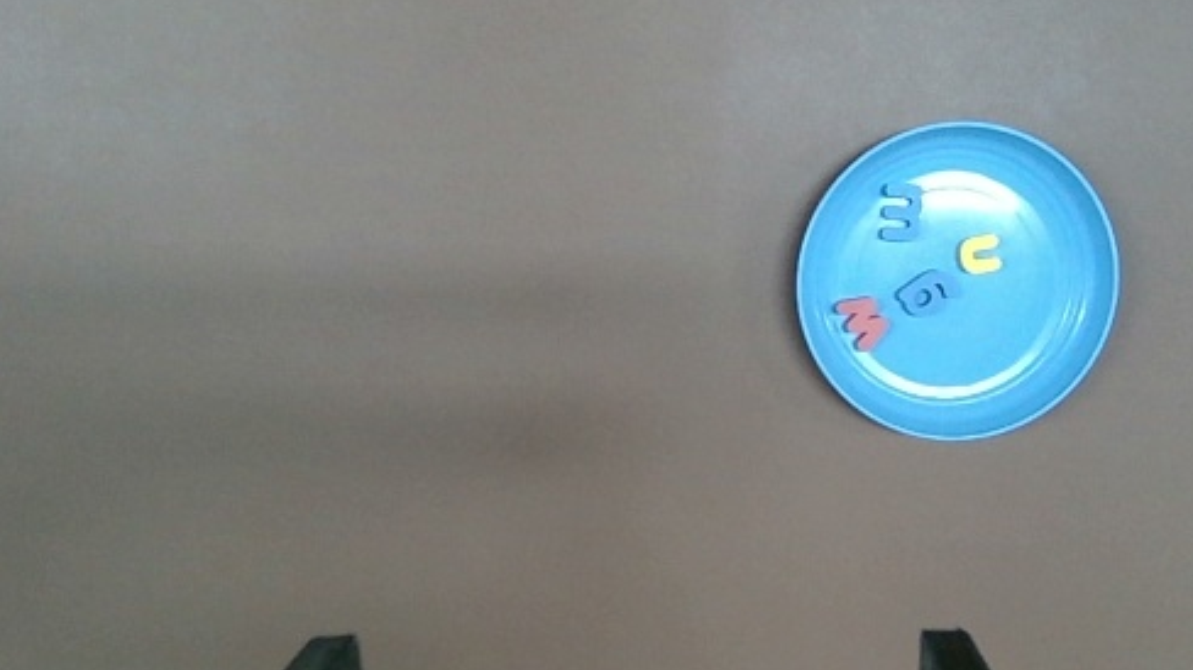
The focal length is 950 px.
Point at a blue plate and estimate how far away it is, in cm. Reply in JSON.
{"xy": [959, 260], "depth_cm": 59.8}
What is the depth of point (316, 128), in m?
0.599
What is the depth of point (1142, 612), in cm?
63.5
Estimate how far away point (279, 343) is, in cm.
62.1
